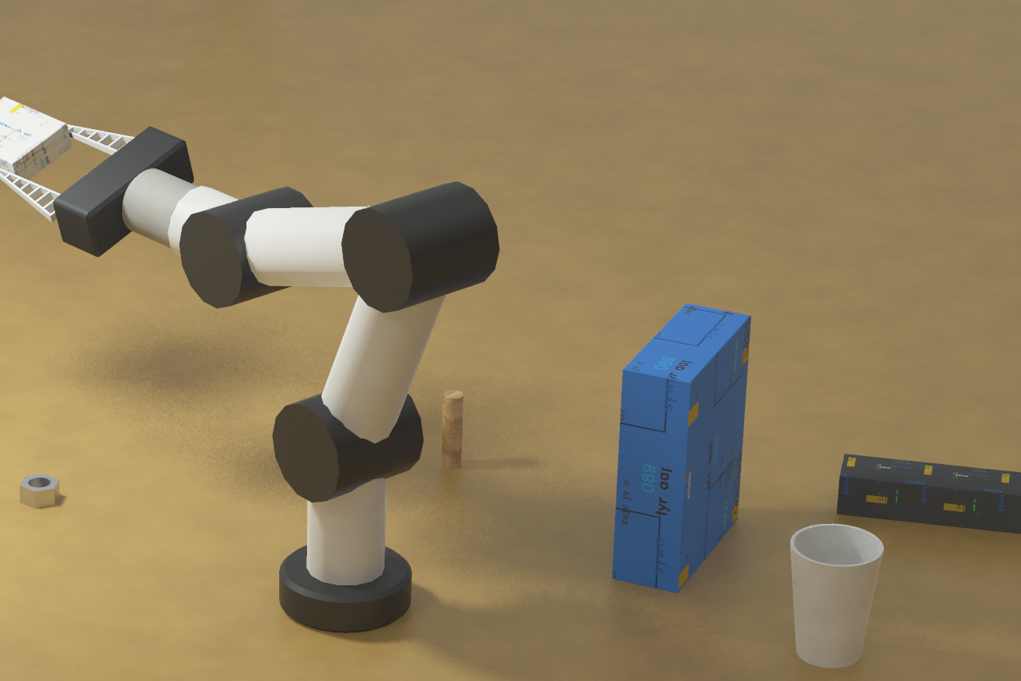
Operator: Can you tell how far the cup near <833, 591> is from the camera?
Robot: It's roughly 302 centimeters from the lens.
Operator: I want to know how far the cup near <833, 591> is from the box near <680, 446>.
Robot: 19 centimeters or so.
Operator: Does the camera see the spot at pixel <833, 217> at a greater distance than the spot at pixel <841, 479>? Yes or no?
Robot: Yes
